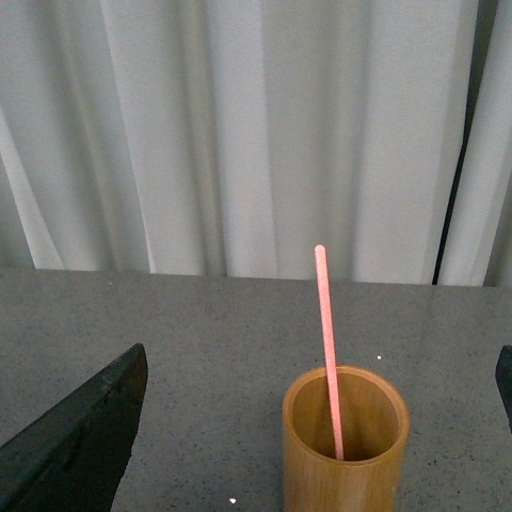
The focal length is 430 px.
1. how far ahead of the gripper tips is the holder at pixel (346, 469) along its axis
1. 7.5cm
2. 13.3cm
1
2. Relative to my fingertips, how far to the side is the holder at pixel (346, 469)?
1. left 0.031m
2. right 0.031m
2
